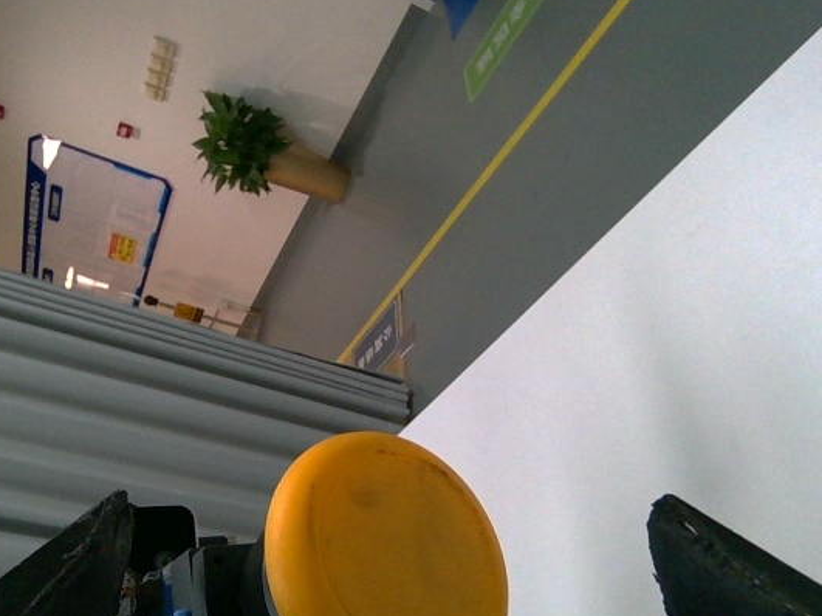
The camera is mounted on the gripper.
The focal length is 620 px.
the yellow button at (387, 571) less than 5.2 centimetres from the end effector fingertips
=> yes
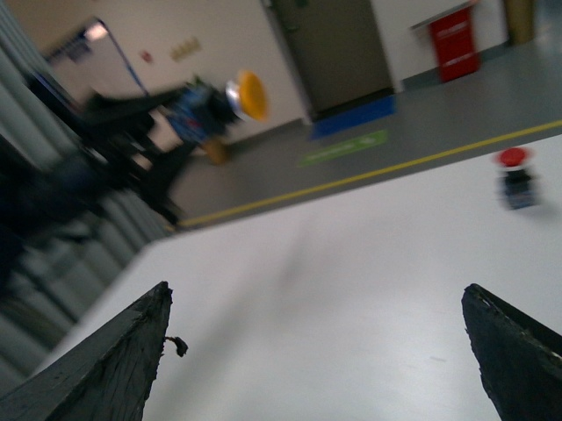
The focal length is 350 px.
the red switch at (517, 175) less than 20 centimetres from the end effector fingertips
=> no
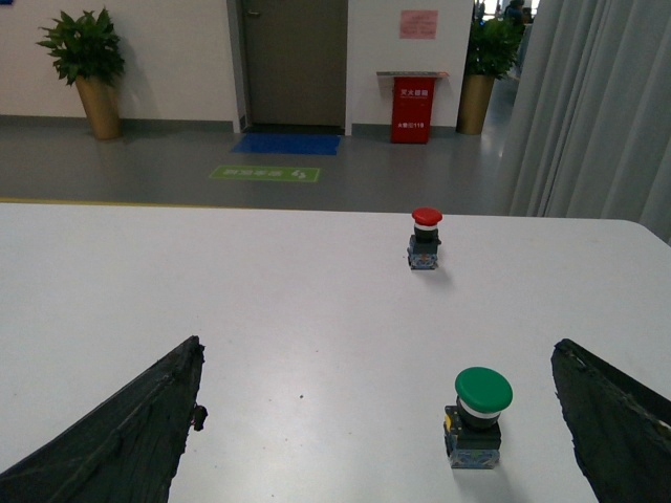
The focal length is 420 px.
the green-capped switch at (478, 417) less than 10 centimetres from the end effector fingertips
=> no
